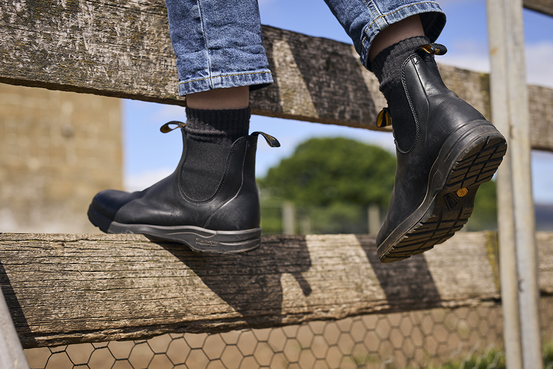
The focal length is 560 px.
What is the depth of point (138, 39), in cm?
88.6
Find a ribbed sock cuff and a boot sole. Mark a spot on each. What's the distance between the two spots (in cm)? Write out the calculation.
Ribbed sock cuff: pixel (394, 62), depth ≈ 79.7 cm
Boot sole: pixel (186, 235), depth ≈ 84.8 cm
Offset in the image plane ≈ 39.6 cm
Depth offset = 84.8 - 79.7 = 5.1 cm
Straight-line distance = √(offset in the image plane² + depth offset²) = √(39.6² + 5.1²) = 39.9 cm
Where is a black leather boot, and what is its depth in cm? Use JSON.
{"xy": [433, 160], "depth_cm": 76.6}
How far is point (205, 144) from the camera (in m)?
0.842
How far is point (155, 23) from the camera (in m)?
0.903
